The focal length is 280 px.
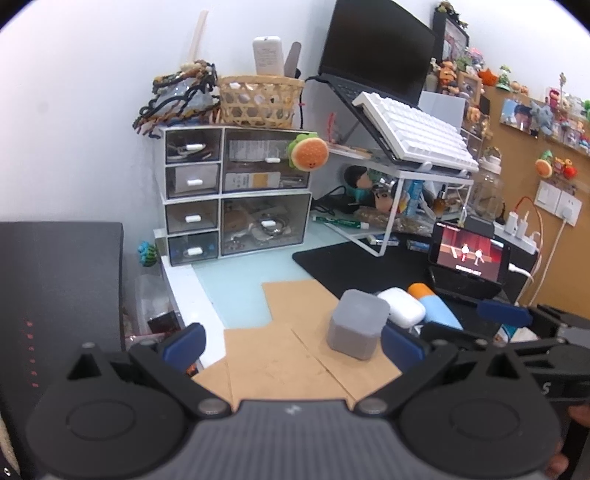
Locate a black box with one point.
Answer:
[55,295]

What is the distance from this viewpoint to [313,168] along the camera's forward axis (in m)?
0.36

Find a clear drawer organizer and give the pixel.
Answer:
[236,196]

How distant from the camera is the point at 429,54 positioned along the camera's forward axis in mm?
479

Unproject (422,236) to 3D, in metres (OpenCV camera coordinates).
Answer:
(0.267, -0.048, 0.516)

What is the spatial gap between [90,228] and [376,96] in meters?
0.47

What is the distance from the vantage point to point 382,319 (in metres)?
0.23

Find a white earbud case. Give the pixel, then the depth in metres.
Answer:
(402, 307), 0.273 metres

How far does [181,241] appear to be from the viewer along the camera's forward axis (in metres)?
0.33

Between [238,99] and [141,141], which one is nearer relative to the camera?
[238,99]

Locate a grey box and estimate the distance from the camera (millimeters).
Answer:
(358, 325), 227 millimeters

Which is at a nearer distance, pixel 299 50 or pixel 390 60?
pixel 299 50

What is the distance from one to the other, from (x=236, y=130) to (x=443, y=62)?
27.46 inches

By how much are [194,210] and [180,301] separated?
0.12m

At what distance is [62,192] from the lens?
1.026 ft

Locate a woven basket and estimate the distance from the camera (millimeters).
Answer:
(258,100), 277 millimeters

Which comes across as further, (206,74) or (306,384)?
(206,74)

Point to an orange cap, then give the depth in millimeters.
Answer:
(420, 290), 312 millimeters

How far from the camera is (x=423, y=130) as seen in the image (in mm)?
391

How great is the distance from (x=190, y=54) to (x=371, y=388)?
47.0 centimetres

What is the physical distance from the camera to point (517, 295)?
14.39 inches

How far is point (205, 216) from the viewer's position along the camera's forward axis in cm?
33.6

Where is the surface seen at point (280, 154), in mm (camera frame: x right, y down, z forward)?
(-17, -144, 355)
